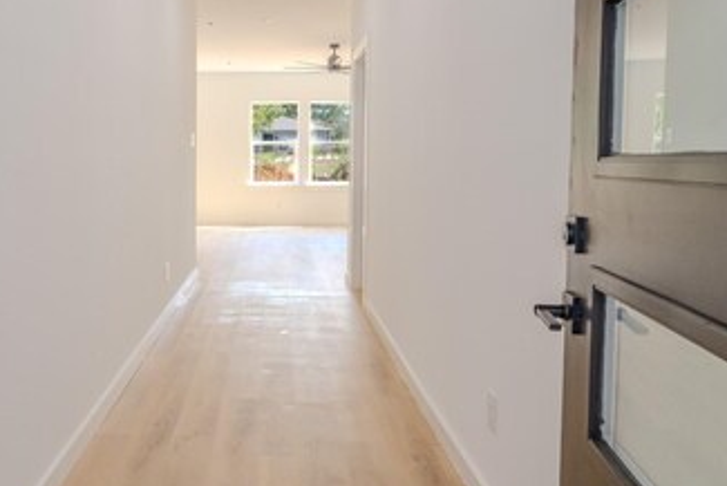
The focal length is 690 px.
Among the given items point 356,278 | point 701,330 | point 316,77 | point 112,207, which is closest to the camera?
point 701,330

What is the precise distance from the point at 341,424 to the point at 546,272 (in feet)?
5.35

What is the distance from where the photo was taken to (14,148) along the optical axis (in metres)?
1.92

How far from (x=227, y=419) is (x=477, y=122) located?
1.74m

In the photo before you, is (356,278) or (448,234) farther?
(356,278)

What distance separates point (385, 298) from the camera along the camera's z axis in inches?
182

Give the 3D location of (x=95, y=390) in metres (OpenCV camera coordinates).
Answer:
(-1.20, 0.66, 2.96)

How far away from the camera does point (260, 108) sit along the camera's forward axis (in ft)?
38.8

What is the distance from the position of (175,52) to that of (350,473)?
367 cm

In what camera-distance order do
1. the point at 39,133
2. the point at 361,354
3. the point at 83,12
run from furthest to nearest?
the point at 361,354 → the point at 83,12 → the point at 39,133

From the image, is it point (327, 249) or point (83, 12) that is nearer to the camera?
point (83, 12)

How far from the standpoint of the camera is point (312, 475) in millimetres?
2672

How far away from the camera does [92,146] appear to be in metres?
2.85

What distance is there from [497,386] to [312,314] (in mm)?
3233

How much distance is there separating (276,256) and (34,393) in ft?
20.7

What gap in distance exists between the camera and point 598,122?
110 centimetres

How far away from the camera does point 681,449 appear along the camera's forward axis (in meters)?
0.94

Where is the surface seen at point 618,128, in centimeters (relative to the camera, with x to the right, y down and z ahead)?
(36, -17, 107)

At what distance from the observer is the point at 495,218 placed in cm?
230

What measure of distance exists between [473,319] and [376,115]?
8.14 ft

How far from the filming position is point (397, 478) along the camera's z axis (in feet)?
8.91

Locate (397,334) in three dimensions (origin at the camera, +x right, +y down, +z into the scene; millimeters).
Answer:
(168, 527, 4164)

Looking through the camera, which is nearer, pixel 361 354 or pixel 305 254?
pixel 361 354
